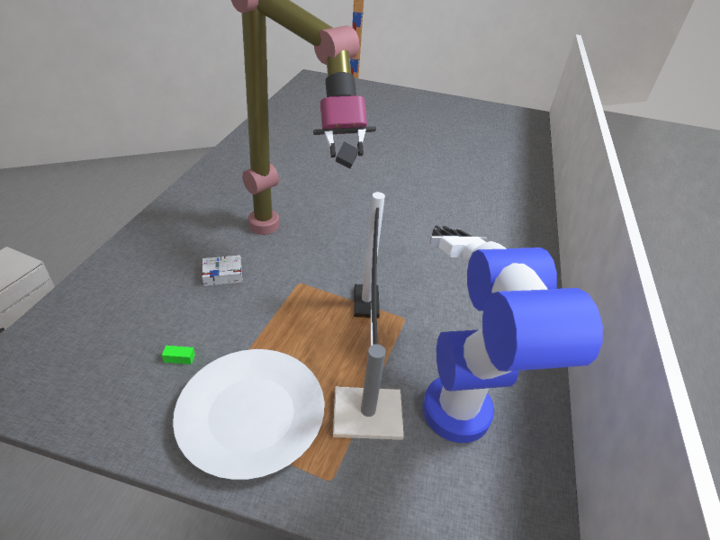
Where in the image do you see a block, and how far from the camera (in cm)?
[178, 355], 95.0 cm

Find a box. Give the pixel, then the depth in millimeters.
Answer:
[221,270], 1136 millimeters

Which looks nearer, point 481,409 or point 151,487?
point 151,487

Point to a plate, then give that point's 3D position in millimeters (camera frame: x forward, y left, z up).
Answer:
(248, 414), at (884, 206, -267)

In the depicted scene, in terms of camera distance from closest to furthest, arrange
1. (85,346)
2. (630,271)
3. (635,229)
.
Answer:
(630,271)
(635,229)
(85,346)

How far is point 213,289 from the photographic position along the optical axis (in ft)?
3.703

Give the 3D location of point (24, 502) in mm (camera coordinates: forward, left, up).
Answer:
(1618, 1136, -788)

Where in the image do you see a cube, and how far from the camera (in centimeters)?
[346,155], 93.6 centimeters

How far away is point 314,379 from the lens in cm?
92.8

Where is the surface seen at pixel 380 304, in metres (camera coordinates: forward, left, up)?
(1.130, -0.048, -0.082)

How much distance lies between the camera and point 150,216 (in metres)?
1.325

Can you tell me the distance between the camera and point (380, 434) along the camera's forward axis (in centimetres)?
86.1

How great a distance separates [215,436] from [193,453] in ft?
0.166

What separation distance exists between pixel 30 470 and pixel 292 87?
1.796 metres

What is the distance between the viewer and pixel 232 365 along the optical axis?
0.949 metres

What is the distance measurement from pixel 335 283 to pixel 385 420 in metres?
0.398

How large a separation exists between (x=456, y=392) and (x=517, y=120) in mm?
1536

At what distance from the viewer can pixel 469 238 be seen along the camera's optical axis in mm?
906

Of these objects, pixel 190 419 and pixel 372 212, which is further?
pixel 372 212

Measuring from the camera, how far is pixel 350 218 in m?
1.388

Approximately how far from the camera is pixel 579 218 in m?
1.226
